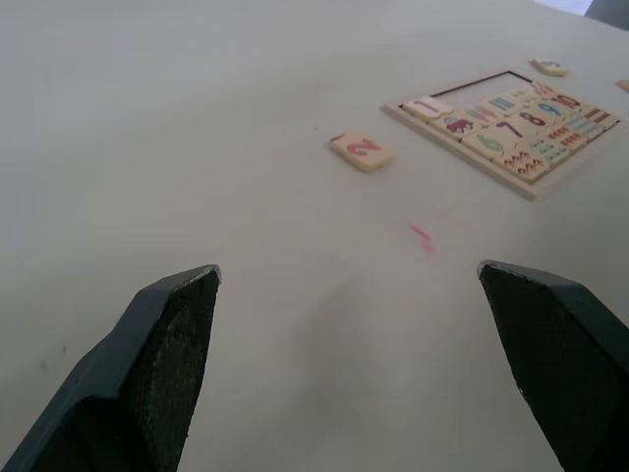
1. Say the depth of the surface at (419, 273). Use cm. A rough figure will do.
18 cm
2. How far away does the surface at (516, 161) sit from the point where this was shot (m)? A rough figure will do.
0.26 m
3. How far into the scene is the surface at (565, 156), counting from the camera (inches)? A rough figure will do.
11 in
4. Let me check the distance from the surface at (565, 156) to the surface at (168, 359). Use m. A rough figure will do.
0.30 m
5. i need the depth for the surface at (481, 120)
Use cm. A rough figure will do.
29 cm
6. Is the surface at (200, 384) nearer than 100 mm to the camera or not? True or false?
True
